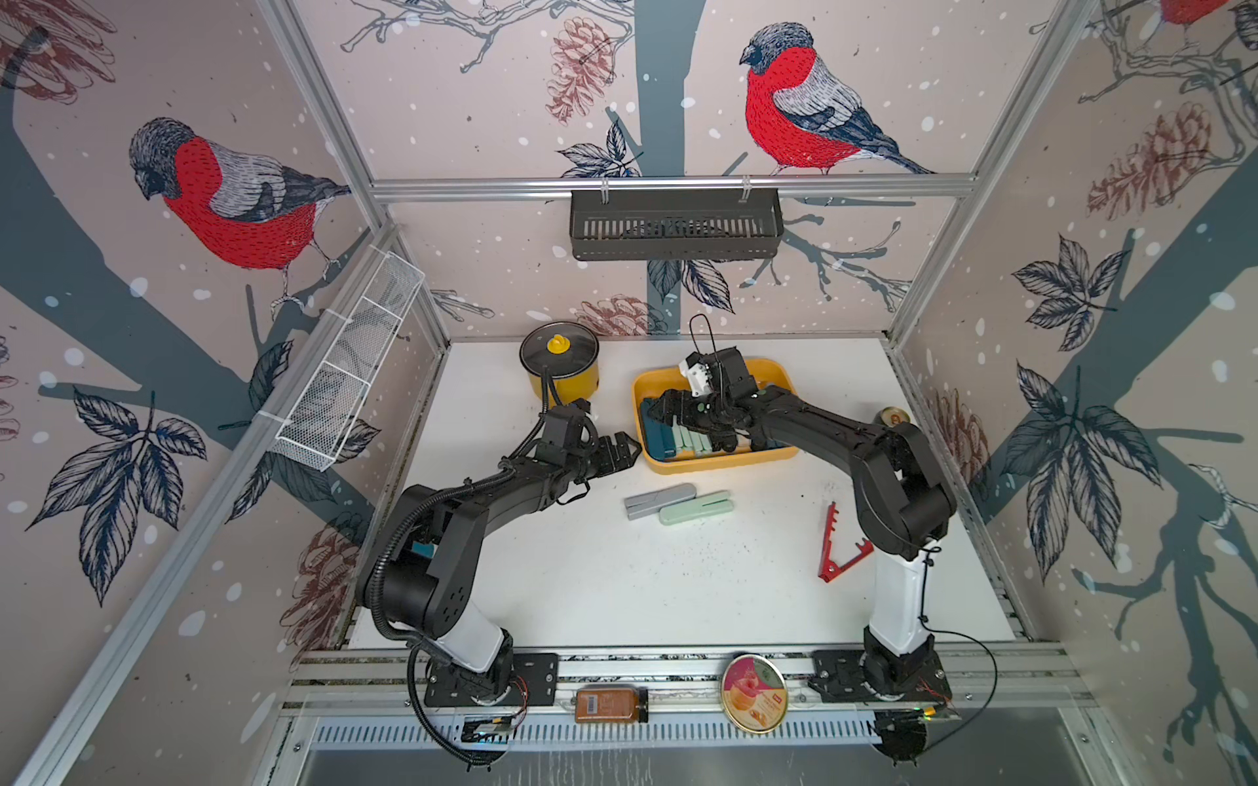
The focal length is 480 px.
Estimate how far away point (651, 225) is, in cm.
107.0
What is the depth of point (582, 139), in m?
0.91
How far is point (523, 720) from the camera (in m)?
0.71
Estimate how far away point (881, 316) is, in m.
1.23
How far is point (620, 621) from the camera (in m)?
0.81
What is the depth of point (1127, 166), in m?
0.63
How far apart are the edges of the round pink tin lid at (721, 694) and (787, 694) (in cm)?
9.7
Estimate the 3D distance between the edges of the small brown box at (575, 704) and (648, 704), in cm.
10.6
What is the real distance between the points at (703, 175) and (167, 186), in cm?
81.8
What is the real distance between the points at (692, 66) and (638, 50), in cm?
9.5
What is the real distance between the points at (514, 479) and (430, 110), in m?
0.69
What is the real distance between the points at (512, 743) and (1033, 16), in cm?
138.3
